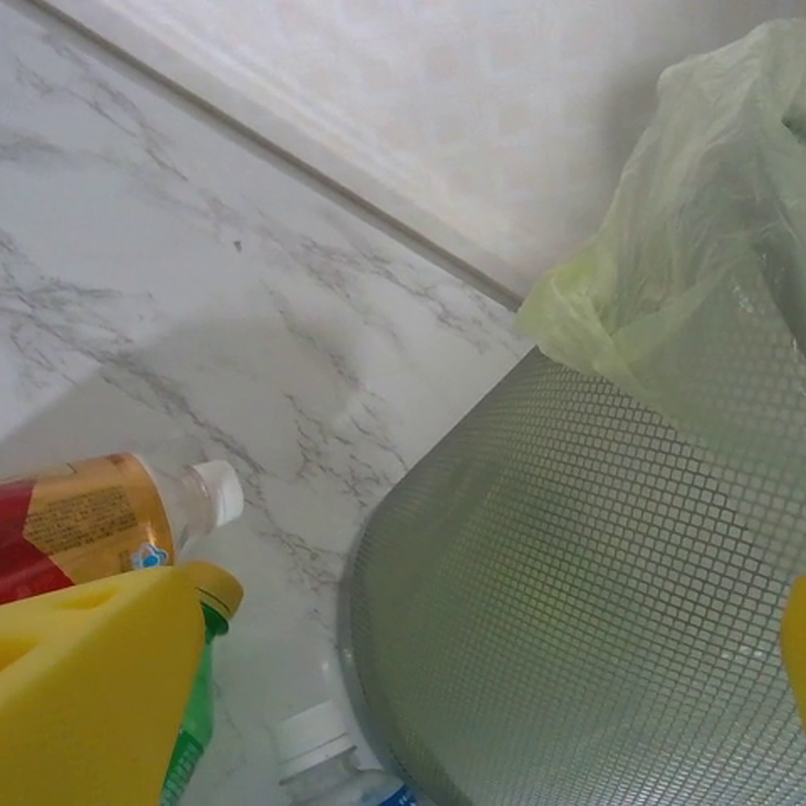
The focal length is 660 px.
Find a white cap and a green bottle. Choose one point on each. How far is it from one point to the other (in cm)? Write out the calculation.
White cap: at (309, 737), depth ≈ 26.4 cm
Green bottle: at (220, 591), depth ≈ 27.4 cm
Gap in the image plane ≈ 6.9 cm
Depth gap = 27.4 - 26.4 = 1.0 cm
Total distance = √(gap in the image plane² + depth gap²) = √(6.9² + 1.0²) = 7.0 cm
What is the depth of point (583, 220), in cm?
53.7
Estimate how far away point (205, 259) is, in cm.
40.3
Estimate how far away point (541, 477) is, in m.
0.219
